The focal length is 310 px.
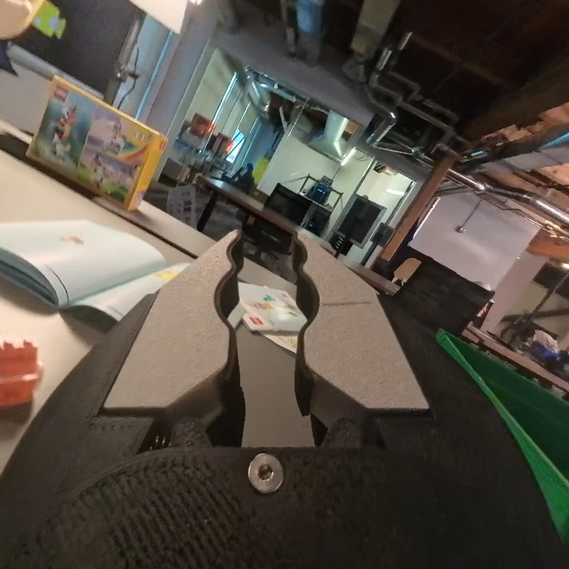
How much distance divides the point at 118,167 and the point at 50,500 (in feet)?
1.830

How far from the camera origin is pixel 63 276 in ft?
0.775

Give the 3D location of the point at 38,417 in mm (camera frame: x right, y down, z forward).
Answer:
(-51, 27, 62)

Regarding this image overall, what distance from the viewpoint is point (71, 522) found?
4.6 cm

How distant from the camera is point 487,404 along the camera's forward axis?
0.069 metres

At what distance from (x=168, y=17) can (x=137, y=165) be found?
42.4 cm

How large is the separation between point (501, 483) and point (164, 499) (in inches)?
2.21

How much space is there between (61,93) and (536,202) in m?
6.417

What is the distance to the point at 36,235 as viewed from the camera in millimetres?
274

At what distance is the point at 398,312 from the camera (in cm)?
9.2

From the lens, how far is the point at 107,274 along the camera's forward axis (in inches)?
11.04

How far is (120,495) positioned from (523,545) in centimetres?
6.1

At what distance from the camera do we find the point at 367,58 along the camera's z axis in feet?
11.869

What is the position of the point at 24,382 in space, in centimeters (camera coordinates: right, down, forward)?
(-13.1, 4.8, 15.0)

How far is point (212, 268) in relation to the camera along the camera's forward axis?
105 millimetres

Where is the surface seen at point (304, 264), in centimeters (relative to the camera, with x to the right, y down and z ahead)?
(0.6, -0.8, 10.9)

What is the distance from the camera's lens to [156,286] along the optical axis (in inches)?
11.60
